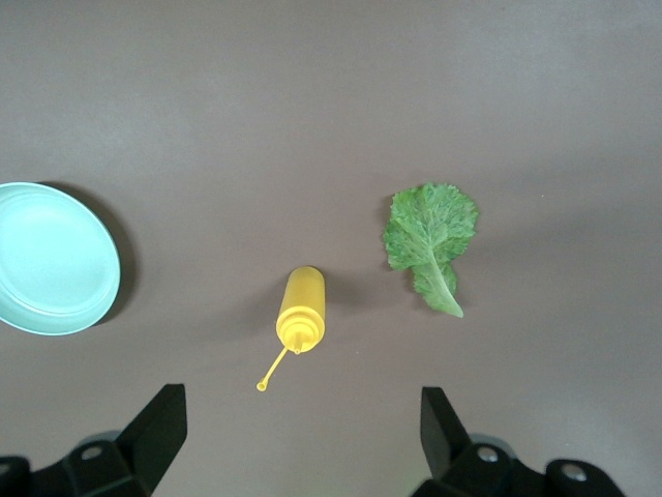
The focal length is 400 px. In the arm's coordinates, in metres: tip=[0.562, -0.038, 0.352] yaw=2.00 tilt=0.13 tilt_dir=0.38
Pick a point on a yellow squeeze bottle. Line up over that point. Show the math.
Yellow squeeze bottle: at (300, 325)
Spot straight below the gripper: (323, 229)
Gap right in the picture ≈ -0.021 m
Gap up in the picture ≈ -0.064 m
Picture right, in the arm's axes = (cos(yaw), sin(yaw)) = (cos(2.00), sin(2.00)) = (-0.416, 0.909)
Picture up, in the arm's axes = (-sin(yaw), cos(yaw)) = (-0.909, -0.416)
Move = gap right * picture right + gap up * picture up = -0.021 * (-0.416, 0.909) + (-0.064) * (-0.909, -0.416) = (0.067, 0.008) m
Target = tip + move = (0.562, -0.038) + (0.067, 0.008) = (0.629, -0.030) m
Length of the move = sqrt(0.067^2 + 0.008^2) = 0.067 m
Lined up to begin with (within 0.02 m)? 0.067 >= 0.02, so no
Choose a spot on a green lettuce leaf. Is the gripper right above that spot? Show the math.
Green lettuce leaf: at (428, 230)
Spot straight below the gripper: (323, 229)
Gap right in the picture ≈ 0.127 m
Gap up in the picture ≈ 0.002 m
Picture right, in the arm's axes = (cos(yaw), sin(yaw)) = (cos(2.00), sin(2.00)) = (-0.416, 0.909)
Picture up, in the arm's axes = (-sin(yaw), cos(yaw)) = (-0.909, -0.416)
Move = gap right * picture right + gap up * picture up = 0.127 * (-0.416, 0.909) + 0.002 * (-0.909, -0.416) = (-0.055, 0.115) m
Target = tip + move = (0.562, -0.038) + (-0.055, 0.115) = (0.507, 0.077) m
Length of the move = sqrt((-0.055)^2 + 0.115^2) = 0.127 m
Lined up (within 0.02 m)? 0.127 >= 0.02, so no
